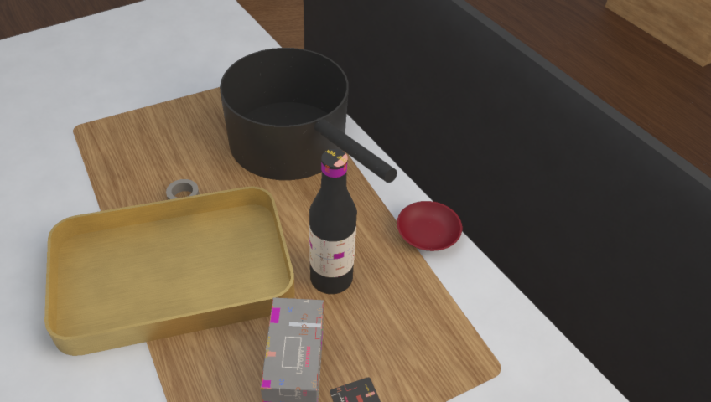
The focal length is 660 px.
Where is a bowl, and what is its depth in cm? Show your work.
Position in the image: (429, 225)
Edges: (397, 226), (461, 226)
Apparent size = 461 - 397 = 64 px
Actual size ~ 9.5 cm
Depth = focal length * actual size / apparent size = 660 * 9.5 / 64 = 98.0 cm
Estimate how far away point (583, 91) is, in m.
1.00
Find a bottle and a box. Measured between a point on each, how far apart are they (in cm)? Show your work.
Bottle: pixel (332, 227), depth ~ 80.8 cm
Box: pixel (293, 351), depth ~ 76.3 cm
Gap in the image plane ~ 14.7 cm
Depth gap = 80.8 - 76.3 = 4.5 cm
Straight-line distance = sqrt(gap in the image plane**2 + depth gap**2) = sqrt(14.7**2 + 4.5**2) = 15.4 cm
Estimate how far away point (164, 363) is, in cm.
83.0
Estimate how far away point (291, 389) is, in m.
0.73
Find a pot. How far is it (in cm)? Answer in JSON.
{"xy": [289, 101], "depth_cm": 117.9}
